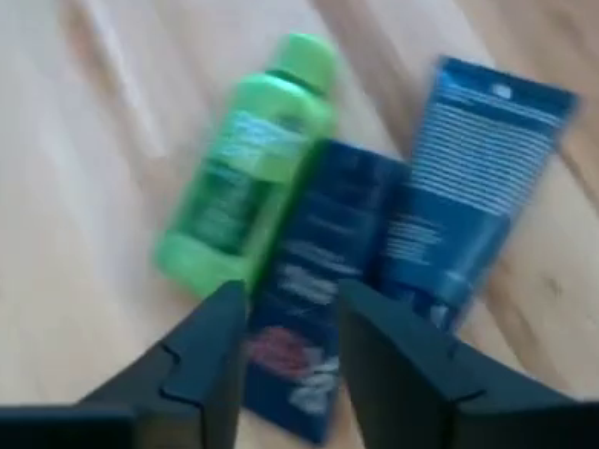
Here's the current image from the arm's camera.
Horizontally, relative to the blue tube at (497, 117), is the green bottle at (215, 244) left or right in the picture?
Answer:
left
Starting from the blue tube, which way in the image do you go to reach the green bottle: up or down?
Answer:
down
